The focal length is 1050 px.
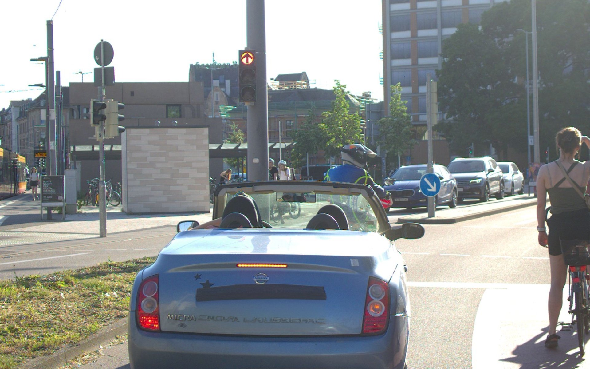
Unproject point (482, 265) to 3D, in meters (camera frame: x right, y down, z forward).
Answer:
(2.91, 1.29, 16.15)

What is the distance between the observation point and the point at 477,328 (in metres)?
9.88

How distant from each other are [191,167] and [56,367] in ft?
89.5

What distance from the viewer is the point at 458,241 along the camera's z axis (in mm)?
20480

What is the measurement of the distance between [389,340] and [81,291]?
20.6 ft

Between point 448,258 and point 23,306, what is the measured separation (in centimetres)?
856

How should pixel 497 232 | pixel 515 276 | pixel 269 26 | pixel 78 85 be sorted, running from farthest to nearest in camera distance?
pixel 78 85 → pixel 497 232 → pixel 269 26 → pixel 515 276

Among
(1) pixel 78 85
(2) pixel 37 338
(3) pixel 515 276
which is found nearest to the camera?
(2) pixel 37 338

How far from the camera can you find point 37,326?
357 inches

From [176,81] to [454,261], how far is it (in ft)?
188

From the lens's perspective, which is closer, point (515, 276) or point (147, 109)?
point (515, 276)

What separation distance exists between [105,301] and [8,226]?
58.5ft

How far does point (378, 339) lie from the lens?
5756 mm

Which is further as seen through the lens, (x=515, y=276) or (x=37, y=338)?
(x=515, y=276)

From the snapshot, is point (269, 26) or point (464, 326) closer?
point (464, 326)

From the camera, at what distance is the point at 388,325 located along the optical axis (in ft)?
18.9

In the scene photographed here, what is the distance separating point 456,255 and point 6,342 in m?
10.6

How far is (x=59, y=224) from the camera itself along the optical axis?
28.1 metres

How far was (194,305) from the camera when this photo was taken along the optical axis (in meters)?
5.84

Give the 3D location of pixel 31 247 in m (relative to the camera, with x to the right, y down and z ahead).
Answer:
(-5.34, 1.35, 21.48)

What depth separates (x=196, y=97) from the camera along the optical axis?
72643 mm

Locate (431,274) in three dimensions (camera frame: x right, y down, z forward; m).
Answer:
(1.93, 1.30, 14.67)

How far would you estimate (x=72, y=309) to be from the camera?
32.9 feet
